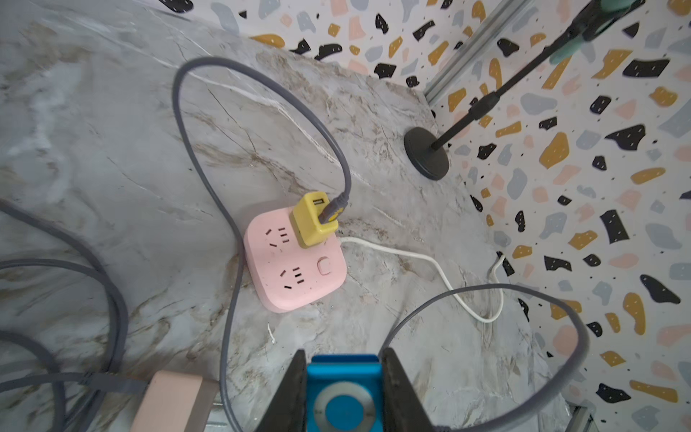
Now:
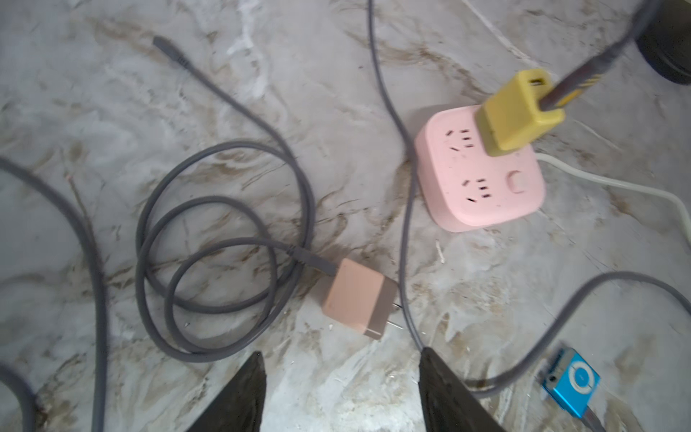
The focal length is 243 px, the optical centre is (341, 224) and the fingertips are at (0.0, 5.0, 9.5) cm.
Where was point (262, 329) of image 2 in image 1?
out of view
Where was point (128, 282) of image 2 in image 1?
out of view
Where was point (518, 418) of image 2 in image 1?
out of view
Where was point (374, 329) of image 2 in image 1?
out of view
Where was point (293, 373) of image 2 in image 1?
out of view
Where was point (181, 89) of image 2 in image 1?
out of view
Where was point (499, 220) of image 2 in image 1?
[314, 299]
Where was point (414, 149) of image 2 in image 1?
[243, 244]
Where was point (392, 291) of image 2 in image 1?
[212, 393]
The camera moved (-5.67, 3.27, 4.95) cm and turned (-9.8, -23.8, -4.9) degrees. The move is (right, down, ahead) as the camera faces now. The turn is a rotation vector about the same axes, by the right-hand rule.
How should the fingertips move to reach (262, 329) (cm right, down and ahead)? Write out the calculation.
Match in image 1: out of view, so can't triangulate
Estimated depth ~ 16.8 cm
Right of the camera ~ -5.4 cm
Down from the camera ~ 6.8 cm
Offset = (right, down, depth) - fingertips = (-5.4, 6.8, 16.8) - (0.0, 5.0, 9.5) = (-5.4, 1.8, 7.3) cm
Is that point where the fingertips would close? no
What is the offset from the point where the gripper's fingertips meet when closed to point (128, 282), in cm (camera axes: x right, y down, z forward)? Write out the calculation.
Match in image 1: out of view, so can't triangulate
Estimated depth ~ 17.1 cm
Right of the camera ~ -15.0 cm
Down from the camera ~ 3.8 cm
Offset = (right, down, depth) - fingertips = (-15.0, 3.8, 17.1) - (0.0, 5.0, 9.5) = (-15.0, -1.2, 7.6) cm
Is that point where the fingertips would close? no
